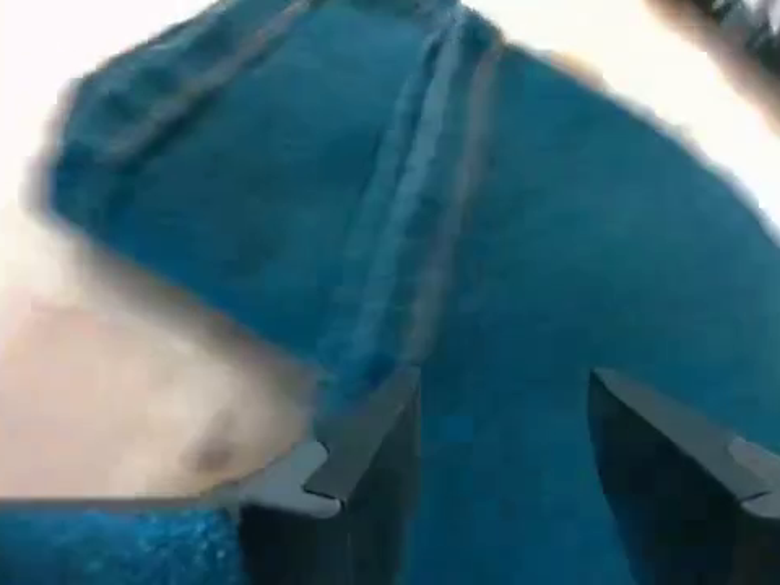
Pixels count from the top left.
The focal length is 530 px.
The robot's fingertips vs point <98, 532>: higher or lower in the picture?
higher

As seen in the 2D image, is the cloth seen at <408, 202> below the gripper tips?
nope

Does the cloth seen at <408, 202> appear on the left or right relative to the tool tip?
left

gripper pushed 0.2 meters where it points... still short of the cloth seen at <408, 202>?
nope

